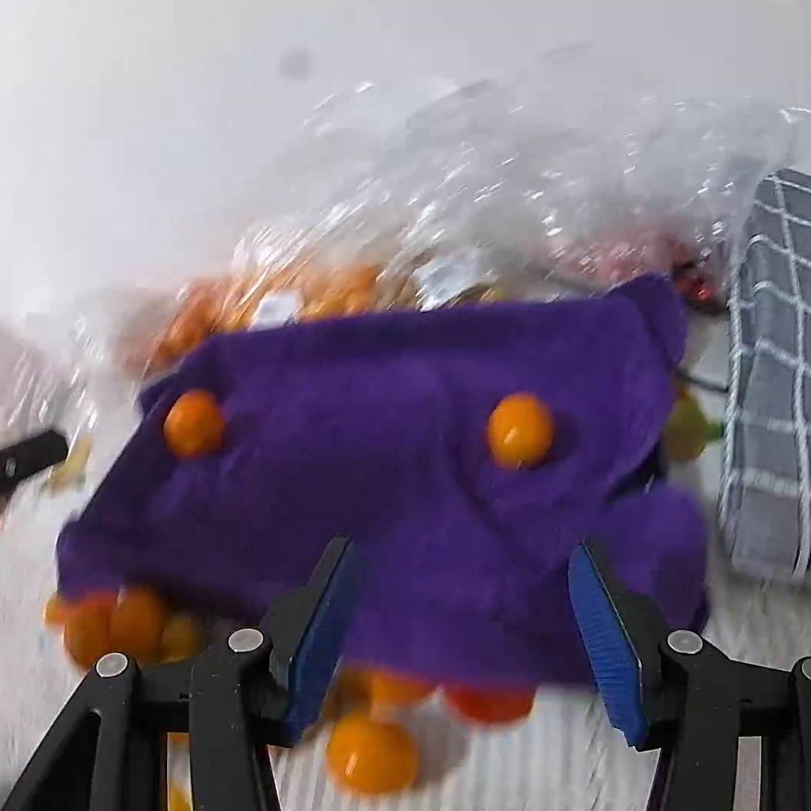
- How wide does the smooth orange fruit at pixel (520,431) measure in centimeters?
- 3.3 centimeters
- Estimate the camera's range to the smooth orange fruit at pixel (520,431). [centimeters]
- 22.2 centimeters
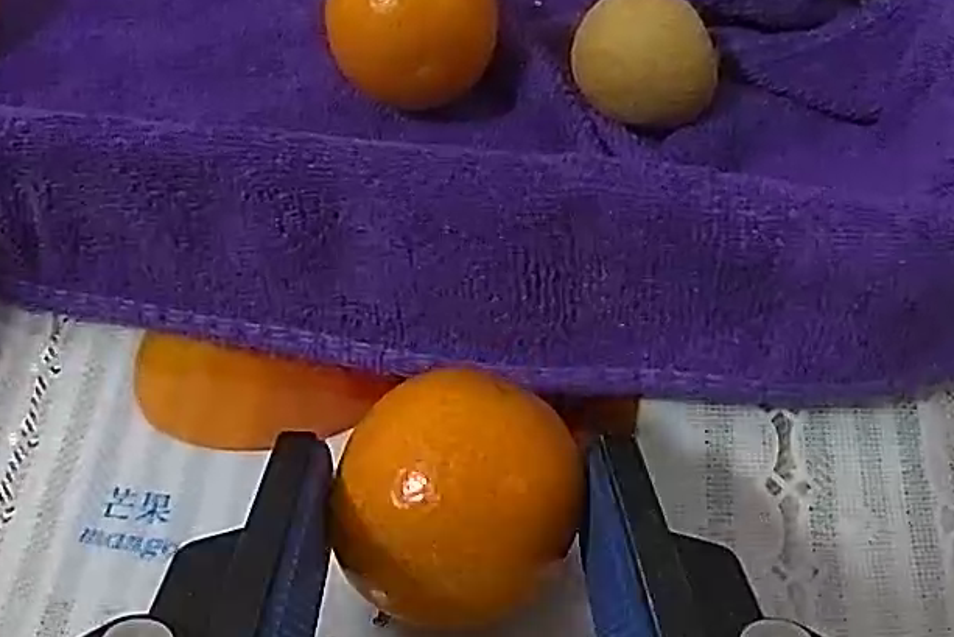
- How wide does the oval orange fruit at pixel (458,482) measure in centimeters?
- 2.8 centimeters
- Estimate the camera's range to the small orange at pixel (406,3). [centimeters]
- 16.8 centimeters
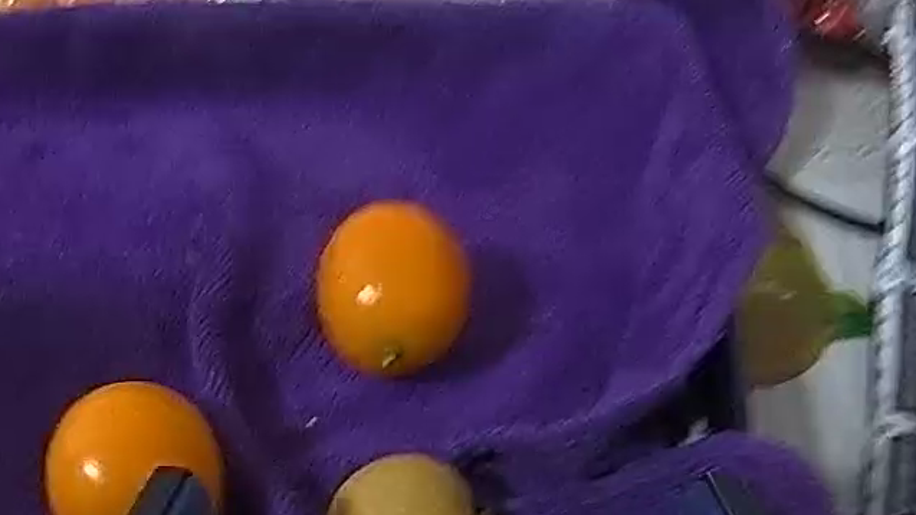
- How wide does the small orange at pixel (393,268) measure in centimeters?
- 3.1 centimeters
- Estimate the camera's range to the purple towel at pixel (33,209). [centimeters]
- 23.4 centimeters
